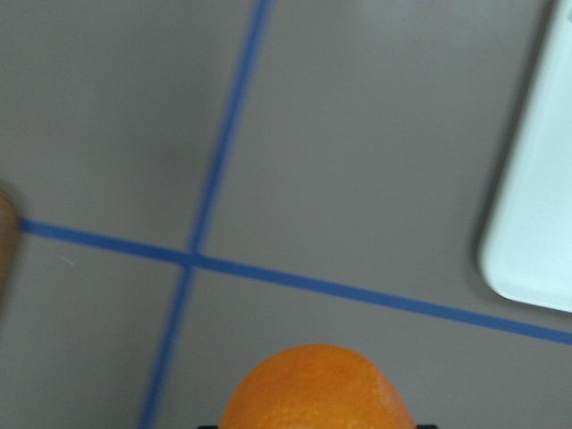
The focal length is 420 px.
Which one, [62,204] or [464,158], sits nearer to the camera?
[62,204]

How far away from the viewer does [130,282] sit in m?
0.299

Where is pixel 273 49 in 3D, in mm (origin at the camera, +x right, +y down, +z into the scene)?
(-9, -118, 294)

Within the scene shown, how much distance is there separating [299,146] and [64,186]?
0.547 ft

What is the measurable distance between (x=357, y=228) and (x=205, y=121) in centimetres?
13.6

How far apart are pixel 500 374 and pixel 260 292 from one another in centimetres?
21.1

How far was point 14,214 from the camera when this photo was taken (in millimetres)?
285

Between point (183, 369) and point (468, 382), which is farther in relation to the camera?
point (468, 382)

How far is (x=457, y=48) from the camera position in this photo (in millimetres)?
308

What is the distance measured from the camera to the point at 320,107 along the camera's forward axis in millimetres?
302

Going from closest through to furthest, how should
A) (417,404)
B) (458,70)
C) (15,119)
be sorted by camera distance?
(15,119) → (458,70) → (417,404)

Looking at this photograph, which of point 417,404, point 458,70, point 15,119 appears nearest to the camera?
point 15,119

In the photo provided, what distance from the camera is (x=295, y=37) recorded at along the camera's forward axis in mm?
295

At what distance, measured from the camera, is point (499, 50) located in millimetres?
312

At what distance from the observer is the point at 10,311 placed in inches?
11.48

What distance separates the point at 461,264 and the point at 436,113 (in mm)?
118

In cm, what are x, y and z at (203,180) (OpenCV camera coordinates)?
(-6.0, -2.6, 29.8)

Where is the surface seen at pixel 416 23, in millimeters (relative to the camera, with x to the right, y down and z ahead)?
(95, -141, 303)

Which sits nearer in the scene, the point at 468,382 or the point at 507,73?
the point at 507,73

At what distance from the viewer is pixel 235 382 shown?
0.316 m

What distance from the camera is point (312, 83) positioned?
0.299 m

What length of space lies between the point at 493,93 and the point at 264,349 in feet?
0.854

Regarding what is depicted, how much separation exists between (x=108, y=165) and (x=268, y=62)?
0.134m
